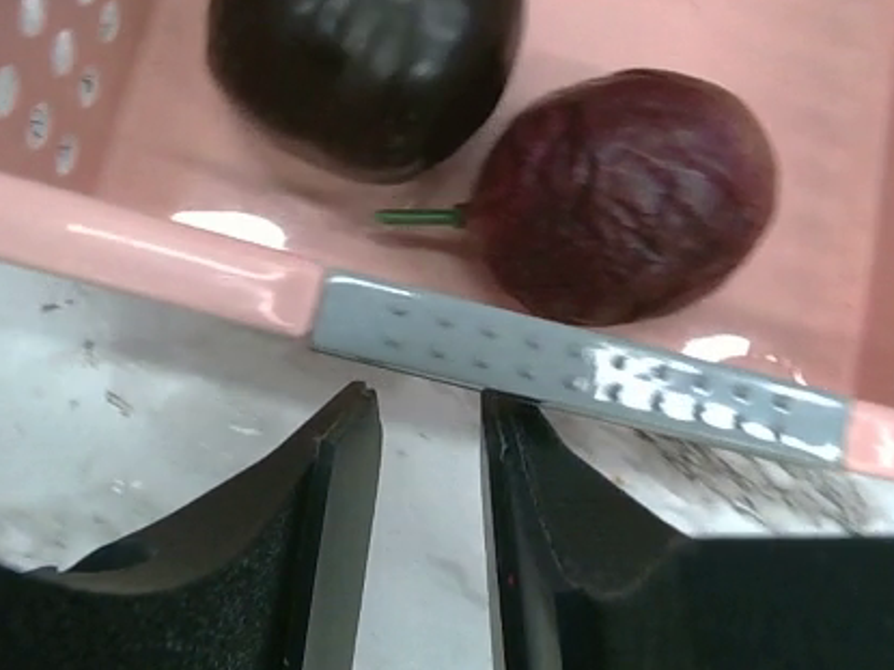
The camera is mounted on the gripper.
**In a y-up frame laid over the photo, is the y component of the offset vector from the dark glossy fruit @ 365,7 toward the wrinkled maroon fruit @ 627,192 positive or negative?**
negative

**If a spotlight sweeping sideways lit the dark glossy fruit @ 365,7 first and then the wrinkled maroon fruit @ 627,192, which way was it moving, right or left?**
right

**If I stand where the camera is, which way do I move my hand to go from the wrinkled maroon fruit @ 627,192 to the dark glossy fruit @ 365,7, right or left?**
left

